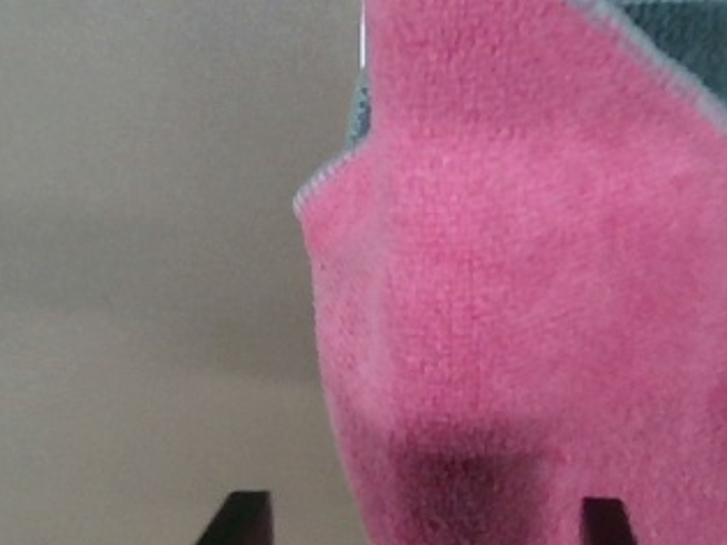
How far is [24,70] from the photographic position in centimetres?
29.5

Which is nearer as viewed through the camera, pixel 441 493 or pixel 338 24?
pixel 441 493

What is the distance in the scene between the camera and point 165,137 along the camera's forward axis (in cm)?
29.6

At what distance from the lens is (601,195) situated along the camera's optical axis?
152 millimetres

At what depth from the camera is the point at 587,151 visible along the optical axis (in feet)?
0.486

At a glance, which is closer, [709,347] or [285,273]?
[709,347]

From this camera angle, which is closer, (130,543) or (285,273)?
(285,273)

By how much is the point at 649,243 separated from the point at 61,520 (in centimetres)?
27.1

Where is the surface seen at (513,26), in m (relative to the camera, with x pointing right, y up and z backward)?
(0.023, 0.038, -0.136)

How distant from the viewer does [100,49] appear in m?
0.289

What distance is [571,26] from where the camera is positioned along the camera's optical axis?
137 mm

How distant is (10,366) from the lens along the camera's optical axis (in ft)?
1.092

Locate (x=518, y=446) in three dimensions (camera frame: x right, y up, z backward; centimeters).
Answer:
(2.9, -3.2, -16.4)

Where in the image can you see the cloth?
[566,292]

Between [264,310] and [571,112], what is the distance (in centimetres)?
18.4

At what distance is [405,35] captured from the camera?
0.140 m

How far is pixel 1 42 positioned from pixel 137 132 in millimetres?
49
